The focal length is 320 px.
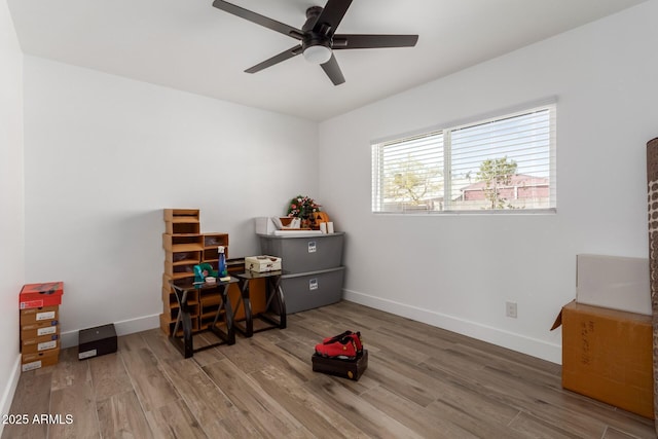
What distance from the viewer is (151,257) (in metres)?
3.22

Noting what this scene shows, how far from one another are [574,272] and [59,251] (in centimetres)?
411

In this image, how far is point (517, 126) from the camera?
2672 millimetres

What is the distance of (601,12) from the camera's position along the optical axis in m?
2.14

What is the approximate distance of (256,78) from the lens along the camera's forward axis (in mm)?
3123

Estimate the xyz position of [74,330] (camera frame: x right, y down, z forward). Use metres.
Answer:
(-2.21, 0.97, 2.82)

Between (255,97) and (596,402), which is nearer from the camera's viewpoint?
(596,402)

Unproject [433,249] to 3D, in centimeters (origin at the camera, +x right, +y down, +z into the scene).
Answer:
(104, 30, 325)

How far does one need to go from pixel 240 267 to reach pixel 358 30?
2.51 m

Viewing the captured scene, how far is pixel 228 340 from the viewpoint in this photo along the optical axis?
9.21 ft

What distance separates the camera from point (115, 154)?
303cm

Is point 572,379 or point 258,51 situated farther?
point 258,51

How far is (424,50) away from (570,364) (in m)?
2.46

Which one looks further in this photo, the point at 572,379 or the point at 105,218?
the point at 105,218

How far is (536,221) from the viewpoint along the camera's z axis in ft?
8.34

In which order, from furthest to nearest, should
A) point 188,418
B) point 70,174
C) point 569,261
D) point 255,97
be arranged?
point 255,97, point 70,174, point 569,261, point 188,418

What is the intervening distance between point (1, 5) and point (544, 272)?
3.97 m

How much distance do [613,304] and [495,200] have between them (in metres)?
1.10

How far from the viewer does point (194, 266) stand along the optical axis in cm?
288

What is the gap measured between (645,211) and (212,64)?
11.1 feet

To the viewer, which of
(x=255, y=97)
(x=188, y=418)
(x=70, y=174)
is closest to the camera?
(x=188, y=418)

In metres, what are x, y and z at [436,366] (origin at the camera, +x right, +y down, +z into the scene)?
(0.79, 1.09, 2.40)

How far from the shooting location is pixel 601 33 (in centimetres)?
222
